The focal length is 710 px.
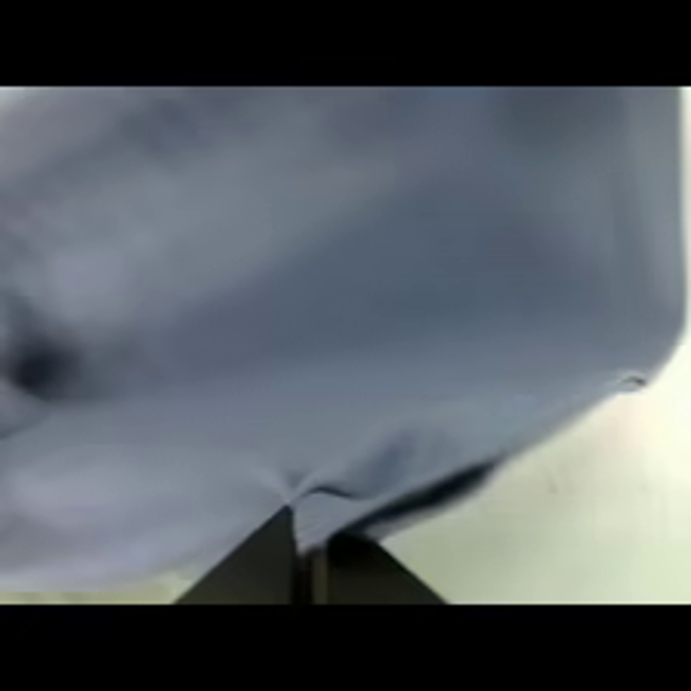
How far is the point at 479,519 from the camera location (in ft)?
1.098

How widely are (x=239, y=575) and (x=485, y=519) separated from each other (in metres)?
0.217

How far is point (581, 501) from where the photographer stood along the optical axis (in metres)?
0.307

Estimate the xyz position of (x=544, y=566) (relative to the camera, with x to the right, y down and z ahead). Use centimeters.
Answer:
(11.1, 8.3, 32.1)

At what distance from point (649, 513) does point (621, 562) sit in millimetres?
26

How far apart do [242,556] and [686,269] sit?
0.216 meters

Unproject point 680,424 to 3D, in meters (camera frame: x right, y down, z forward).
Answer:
(0.150, 0.016, 0.279)

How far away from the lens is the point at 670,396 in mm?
280

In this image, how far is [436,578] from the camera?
352 millimetres

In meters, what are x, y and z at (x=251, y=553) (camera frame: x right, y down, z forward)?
(-0.011, 0.037, 0.155)

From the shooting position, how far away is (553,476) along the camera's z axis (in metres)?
0.312

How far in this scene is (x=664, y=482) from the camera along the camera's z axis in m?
0.286

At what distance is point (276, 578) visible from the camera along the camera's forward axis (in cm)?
14.2

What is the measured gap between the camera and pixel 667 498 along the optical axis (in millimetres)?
287

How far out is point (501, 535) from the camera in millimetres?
330

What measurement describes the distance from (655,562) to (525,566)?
55 millimetres

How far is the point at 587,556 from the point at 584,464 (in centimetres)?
4.2

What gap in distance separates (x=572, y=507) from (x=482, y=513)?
0.041 m
